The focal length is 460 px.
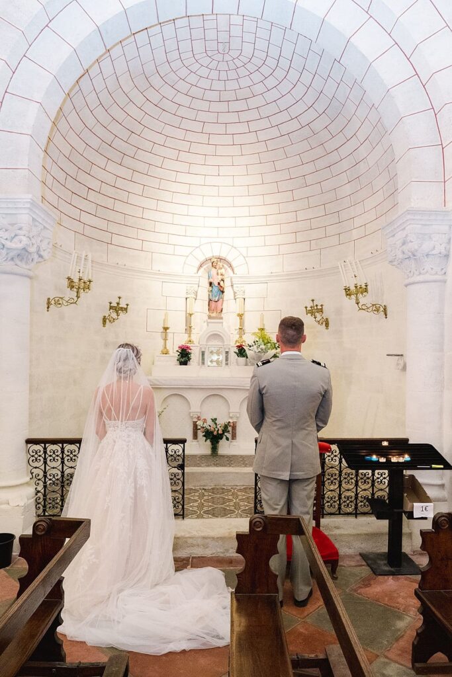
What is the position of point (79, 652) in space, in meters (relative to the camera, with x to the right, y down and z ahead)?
(-0.91, 1.94, 2.83)

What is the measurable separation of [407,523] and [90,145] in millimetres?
6824

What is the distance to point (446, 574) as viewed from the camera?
2631 mm

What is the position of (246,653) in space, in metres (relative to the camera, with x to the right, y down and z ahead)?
(0.09, 1.41, 2.04)

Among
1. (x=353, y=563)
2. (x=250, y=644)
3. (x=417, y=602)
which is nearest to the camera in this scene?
(x=250, y=644)

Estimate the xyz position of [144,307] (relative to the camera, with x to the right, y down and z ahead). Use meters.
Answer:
(-1.52, -0.59, 8.52)

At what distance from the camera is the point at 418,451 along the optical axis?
14.1 ft

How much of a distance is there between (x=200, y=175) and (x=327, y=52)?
3342 mm

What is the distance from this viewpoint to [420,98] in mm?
4773

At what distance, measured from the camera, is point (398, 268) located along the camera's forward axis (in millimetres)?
5023

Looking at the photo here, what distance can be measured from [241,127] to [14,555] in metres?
7.35

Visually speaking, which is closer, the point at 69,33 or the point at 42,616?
the point at 42,616

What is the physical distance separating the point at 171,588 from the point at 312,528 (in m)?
1.28

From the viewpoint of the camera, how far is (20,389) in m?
4.66

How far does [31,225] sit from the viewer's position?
4.54m

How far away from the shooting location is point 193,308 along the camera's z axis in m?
8.86

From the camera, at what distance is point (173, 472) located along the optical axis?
230 inches

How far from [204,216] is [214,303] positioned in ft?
5.68

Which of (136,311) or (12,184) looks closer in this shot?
(12,184)

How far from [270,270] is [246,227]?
3.24 feet

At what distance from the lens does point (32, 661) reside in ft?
7.83

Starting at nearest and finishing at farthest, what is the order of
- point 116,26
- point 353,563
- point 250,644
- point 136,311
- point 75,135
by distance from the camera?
point 250,644 → point 353,563 → point 116,26 → point 75,135 → point 136,311

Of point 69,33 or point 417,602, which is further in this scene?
point 69,33
